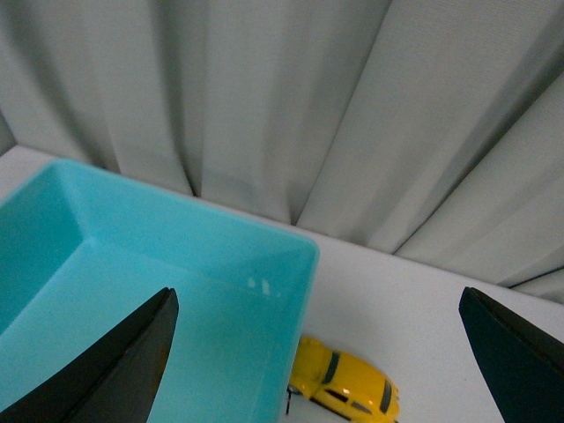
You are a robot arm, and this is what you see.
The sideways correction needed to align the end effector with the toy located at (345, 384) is 0.044 meters right.
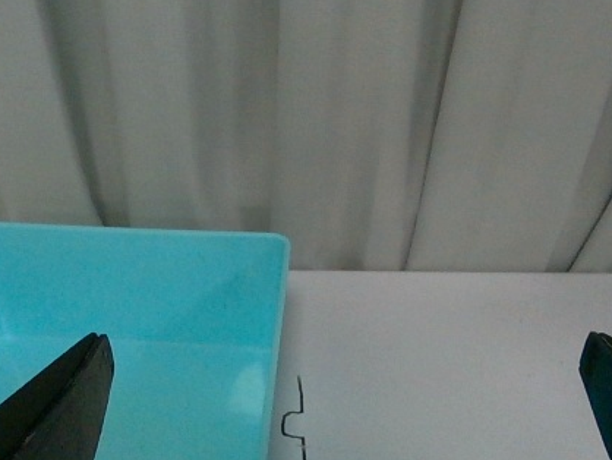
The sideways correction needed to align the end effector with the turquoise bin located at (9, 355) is 0.221 meters left.
